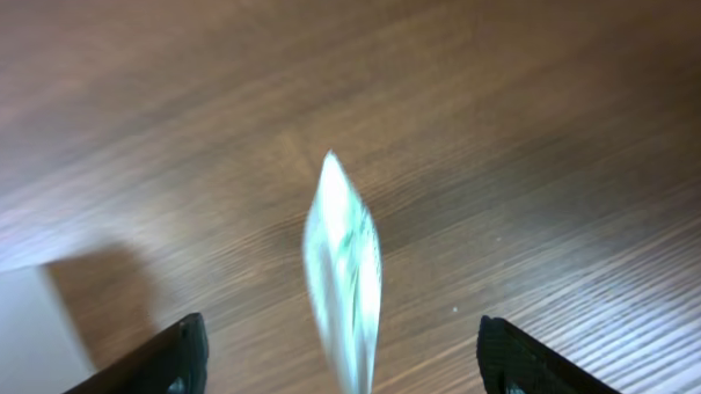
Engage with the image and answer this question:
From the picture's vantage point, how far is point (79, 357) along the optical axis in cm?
29.3

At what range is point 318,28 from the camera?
0.312 meters

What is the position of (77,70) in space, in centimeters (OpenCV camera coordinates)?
(-22.5, -10.4, 30.7)

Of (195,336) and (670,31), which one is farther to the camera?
(670,31)

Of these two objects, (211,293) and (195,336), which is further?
(211,293)

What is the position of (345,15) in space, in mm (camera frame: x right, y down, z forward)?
(-4, -152, 313)

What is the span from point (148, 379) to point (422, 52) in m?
0.305

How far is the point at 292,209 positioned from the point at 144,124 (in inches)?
5.51

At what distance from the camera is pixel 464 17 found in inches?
12.38

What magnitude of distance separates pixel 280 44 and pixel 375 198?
15.0 cm

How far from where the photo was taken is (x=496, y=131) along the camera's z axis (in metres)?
0.312

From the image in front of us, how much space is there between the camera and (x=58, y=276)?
11.88 inches

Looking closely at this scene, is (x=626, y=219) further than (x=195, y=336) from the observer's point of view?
Yes

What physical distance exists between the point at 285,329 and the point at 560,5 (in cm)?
35.7

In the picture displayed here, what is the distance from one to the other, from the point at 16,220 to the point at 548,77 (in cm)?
45.4

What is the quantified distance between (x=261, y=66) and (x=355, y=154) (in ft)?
0.350

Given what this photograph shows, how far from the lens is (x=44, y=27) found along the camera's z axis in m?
0.307

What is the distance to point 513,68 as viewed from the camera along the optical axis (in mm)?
314

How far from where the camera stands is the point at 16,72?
0.306m

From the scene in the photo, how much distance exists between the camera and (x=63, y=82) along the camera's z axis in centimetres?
30.6

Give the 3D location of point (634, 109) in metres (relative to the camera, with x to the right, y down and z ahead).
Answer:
(0.242, -0.074, 0.315)
